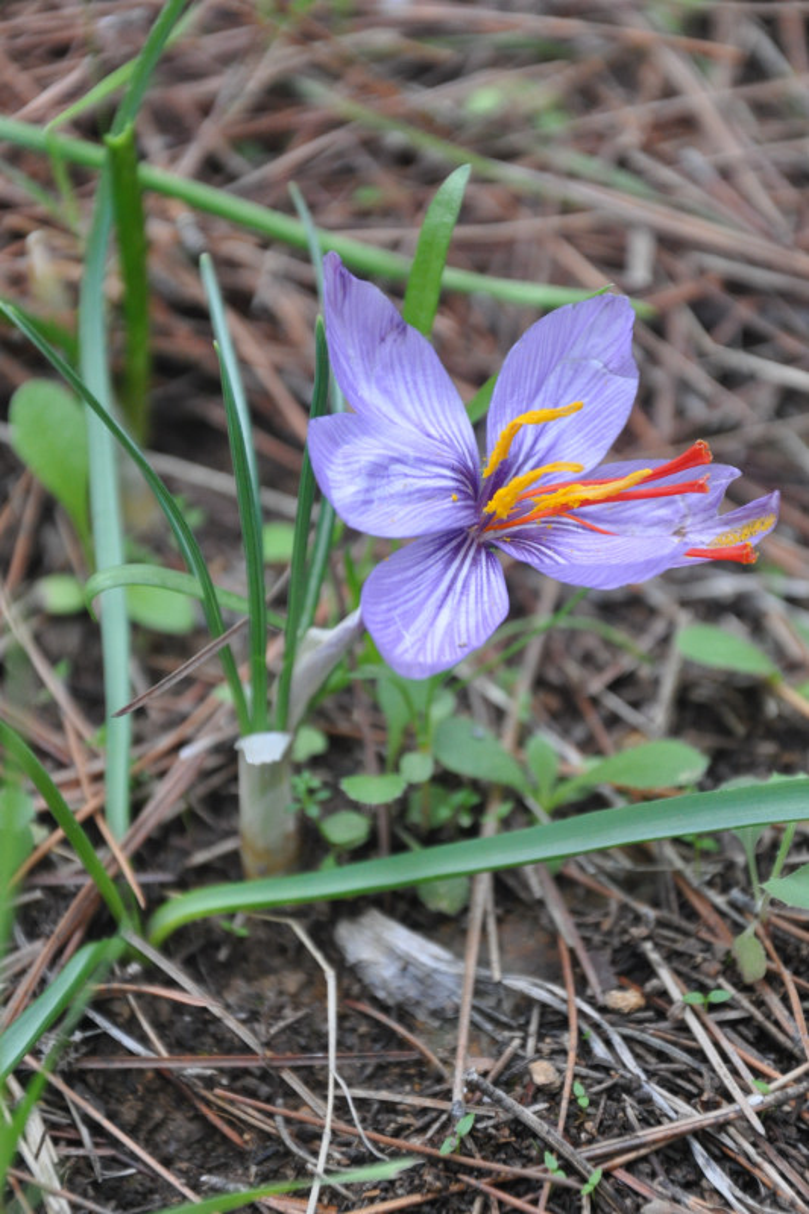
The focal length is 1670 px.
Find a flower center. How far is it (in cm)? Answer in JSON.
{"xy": [591, 492], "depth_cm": 23.1}
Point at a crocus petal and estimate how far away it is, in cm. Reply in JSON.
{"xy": [389, 363], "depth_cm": 23.5}
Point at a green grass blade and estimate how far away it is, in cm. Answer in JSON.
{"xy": [107, 510], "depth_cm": 27.3}
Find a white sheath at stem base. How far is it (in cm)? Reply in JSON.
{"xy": [275, 761], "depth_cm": 24.5}
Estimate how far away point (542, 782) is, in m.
0.27
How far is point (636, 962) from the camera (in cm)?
25.9
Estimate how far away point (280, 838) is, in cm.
26.0
